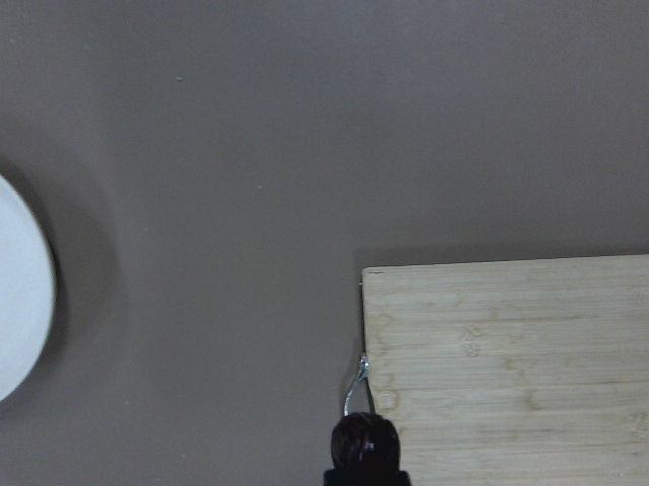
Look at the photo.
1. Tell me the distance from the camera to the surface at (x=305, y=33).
32.0 cm
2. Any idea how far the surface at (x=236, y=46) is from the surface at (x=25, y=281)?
22.6 cm
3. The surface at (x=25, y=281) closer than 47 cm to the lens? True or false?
true
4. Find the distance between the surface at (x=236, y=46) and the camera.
32.2 cm
